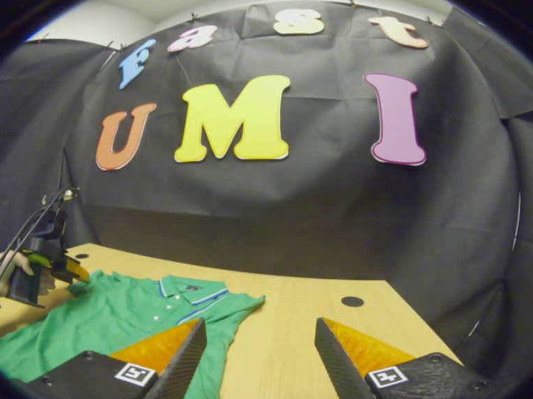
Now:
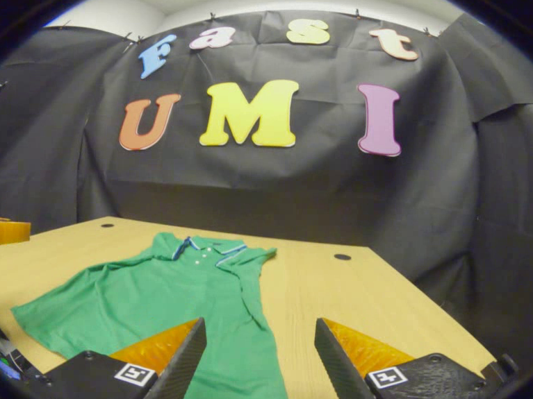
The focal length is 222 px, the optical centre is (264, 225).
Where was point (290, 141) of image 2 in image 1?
[282, 151]
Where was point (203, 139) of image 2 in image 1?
[178, 155]
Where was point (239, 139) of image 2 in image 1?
[219, 153]
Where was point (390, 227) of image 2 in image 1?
[413, 257]
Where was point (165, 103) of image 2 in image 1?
[140, 114]
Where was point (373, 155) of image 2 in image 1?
[391, 164]
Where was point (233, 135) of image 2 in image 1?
[212, 148]
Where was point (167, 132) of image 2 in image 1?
[142, 147]
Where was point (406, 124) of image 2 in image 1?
[429, 123]
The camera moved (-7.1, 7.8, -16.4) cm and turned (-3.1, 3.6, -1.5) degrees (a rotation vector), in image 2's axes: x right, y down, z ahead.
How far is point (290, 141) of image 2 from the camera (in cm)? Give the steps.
In image 1: (282, 151)
Lens distortion: too large to triangulate
Estimated depth ≈ 71.8 cm
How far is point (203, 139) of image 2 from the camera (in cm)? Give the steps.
In image 1: (178, 155)
Lens distortion: too large to triangulate
Estimated depth ≈ 77.2 cm
